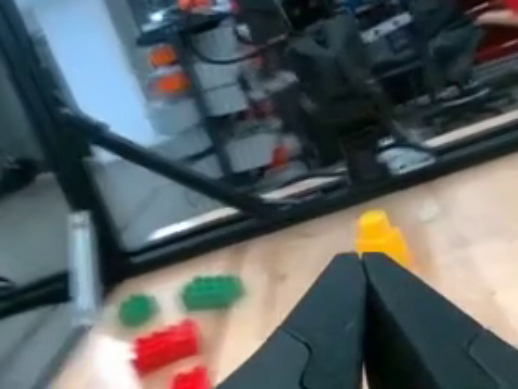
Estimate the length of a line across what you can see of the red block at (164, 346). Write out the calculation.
Physical span ~ 5.9 cm
Opposite edges: (133, 358), (196, 336)
Apparent span = sqrt((196 - 133)**2 + (358 - 336)**2) = 67 px
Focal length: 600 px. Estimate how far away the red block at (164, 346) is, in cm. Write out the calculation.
Distance = focal length * physical span / apparent span = 600 * 5.9 / 67 = 52.8 cm
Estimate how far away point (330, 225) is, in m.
0.72
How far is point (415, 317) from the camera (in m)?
0.08
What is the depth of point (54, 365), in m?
0.62
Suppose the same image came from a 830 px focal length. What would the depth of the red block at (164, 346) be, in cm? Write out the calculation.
Distance = focal length * physical span / apparent span = 830 * 5.9 / 67 = 73.1 cm
